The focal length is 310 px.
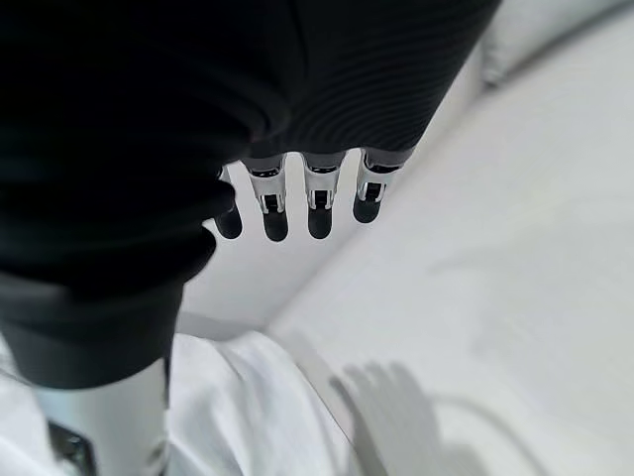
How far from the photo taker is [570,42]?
46.2 cm

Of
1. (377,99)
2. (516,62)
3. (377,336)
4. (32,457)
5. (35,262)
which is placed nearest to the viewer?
(35,262)

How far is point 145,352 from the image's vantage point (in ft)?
0.21

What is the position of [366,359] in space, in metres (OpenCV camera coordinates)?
(0.071, 0.117, 0.344)

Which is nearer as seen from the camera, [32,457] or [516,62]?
[32,457]

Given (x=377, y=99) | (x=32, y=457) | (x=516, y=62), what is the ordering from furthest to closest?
(x=516, y=62)
(x=32, y=457)
(x=377, y=99)

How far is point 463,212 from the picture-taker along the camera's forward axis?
392 millimetres

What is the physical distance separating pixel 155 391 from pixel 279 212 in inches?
4.70

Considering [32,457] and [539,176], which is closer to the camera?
[32,457]

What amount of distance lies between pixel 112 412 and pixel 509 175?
456mm

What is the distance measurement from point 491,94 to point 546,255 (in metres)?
0.33

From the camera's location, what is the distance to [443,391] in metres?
0.28

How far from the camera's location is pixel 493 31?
51.9cm

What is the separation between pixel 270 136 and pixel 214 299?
0.49 m

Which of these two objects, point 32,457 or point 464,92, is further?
point 464,92

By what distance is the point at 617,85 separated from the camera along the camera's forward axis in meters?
0.37

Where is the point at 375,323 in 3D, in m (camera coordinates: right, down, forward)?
(0.087, 0.083, 0.367)

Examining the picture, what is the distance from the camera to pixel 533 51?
501 millimetres

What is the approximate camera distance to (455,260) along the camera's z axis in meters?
0.36

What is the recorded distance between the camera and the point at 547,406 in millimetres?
239

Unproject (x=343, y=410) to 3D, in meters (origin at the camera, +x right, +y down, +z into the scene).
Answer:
(0.042, 0.161, 0.321)

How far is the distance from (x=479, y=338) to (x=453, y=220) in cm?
16.0

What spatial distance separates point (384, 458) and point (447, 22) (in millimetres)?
314
